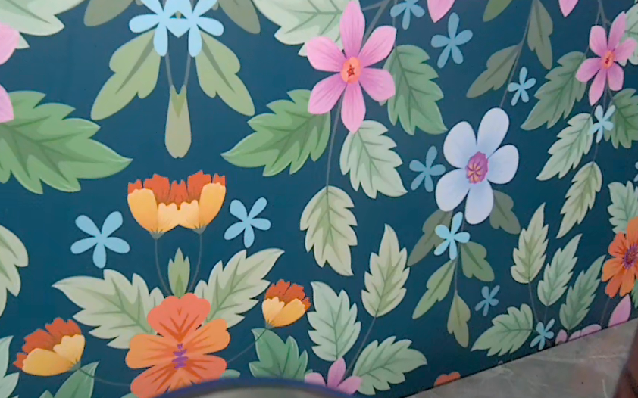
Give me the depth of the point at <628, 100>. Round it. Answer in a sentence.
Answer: The z-distance from the camera to the point at <628, 100> is 51 centimeters.
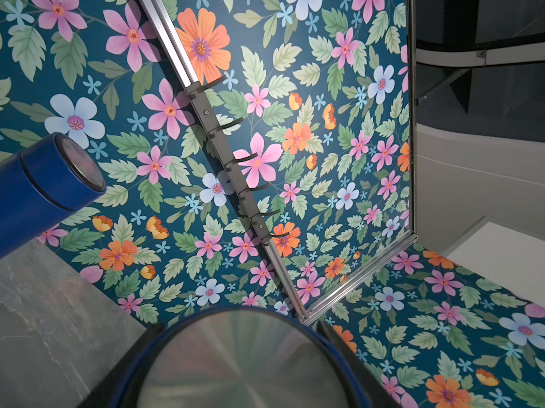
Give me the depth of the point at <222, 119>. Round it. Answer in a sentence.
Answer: The z-distance from the camera to the point at <222, 119> is 49 centimeters.
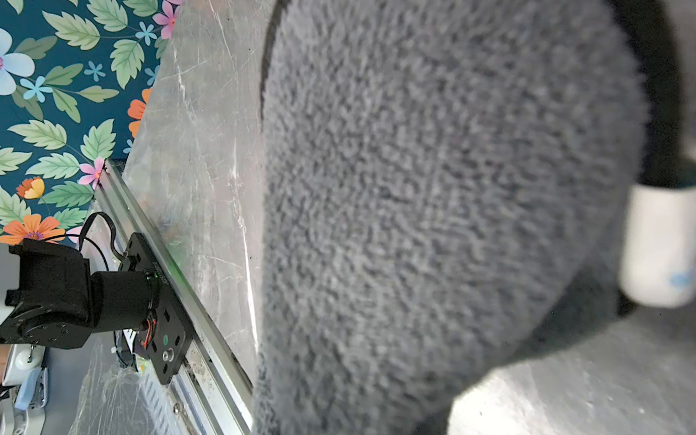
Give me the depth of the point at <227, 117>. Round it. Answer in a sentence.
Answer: The z-distance from the camera to the point at <227, 117> is 38 centimeters.
